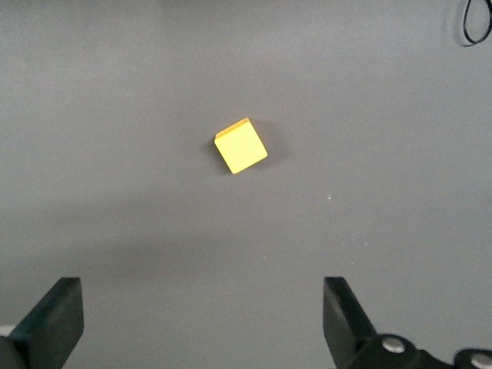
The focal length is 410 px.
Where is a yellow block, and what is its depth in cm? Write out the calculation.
Location: (238, 144)
Edges: (229, 126), (251, 165)
Size in pixels = √((251 - 229)² + (165 - 126)²) = 45 px
True size ≈ 5.6 cm
Distance = focal length × true size / size in pixels = 410 × 5.6 / 45 = 51.0 cm
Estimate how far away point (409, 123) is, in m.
0.56
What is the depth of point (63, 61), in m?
0.55
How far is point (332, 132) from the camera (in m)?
0.56
